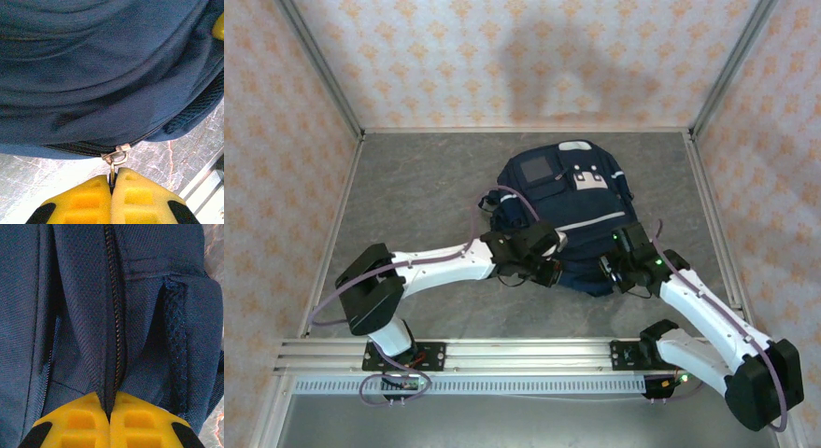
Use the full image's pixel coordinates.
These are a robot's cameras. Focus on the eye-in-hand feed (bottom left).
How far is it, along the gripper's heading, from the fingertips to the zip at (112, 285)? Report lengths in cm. Ignoring sideways offset, the zip at (112, 285) is ahead of the fingertips along the gripper's pointing direction by 1.8 cm.
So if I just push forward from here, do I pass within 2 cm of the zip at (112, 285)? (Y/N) N
